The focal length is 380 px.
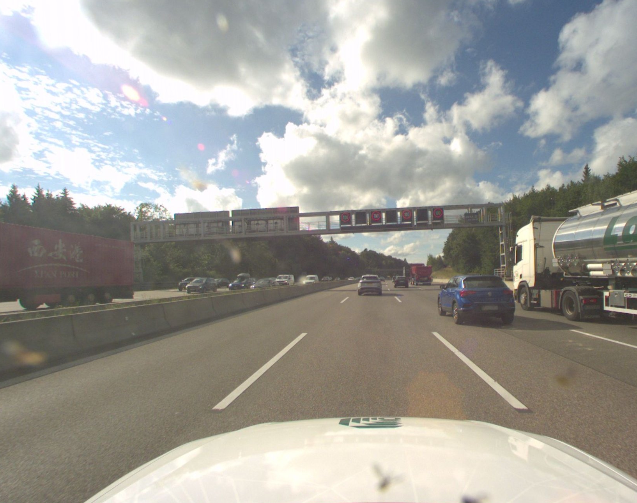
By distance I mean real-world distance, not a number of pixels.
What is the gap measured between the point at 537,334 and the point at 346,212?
39.3 metres

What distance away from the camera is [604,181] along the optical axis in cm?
4652

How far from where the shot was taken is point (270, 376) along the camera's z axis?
5.94 m

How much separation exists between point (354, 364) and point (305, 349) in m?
1.64

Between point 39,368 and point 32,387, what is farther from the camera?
point 39,368

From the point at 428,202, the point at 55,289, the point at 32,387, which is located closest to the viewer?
the point at 32,387

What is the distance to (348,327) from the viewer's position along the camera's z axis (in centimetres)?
1115

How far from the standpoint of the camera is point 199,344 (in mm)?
9092

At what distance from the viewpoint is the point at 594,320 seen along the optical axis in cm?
1011

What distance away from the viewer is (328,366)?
6353mm

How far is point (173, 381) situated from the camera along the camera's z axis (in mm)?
5806

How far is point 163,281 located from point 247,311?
169 ft

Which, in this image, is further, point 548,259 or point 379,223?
point 379,223

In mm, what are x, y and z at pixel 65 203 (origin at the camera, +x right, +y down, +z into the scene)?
(-52402, -9581, 87869)

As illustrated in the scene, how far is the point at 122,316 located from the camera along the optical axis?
397 inches

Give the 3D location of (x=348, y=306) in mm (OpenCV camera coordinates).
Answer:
(1589, 2743, 18722)

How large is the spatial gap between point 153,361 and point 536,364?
680cm

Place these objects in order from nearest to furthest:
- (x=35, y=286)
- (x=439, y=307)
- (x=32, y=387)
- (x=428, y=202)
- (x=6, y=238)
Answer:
(x=32, y=387) → (x=439, y=307) → (x=6, y=238) → (x=35, y=286) → (x=428, y=202)

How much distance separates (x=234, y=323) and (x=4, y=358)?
6554mm

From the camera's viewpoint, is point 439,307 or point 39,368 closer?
point 39,368

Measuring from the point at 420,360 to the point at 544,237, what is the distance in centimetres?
969

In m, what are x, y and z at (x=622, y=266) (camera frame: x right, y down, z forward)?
(7.98, 0.37, 8.98)

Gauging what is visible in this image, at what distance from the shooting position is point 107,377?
6.21 meters
